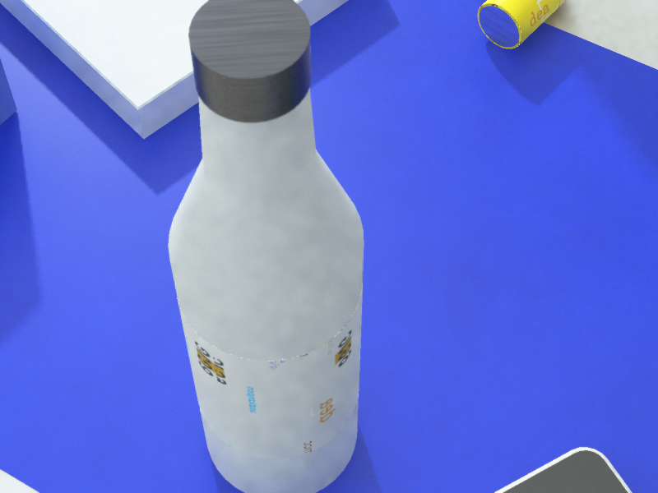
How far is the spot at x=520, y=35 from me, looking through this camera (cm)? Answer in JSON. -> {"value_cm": 60.2}
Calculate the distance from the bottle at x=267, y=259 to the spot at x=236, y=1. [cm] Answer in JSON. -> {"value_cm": 7.7}
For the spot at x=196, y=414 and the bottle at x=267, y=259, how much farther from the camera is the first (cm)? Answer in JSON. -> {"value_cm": 15.1}
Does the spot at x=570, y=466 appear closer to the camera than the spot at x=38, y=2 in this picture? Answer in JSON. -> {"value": true}
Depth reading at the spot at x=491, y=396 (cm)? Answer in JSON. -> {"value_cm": 51.7}
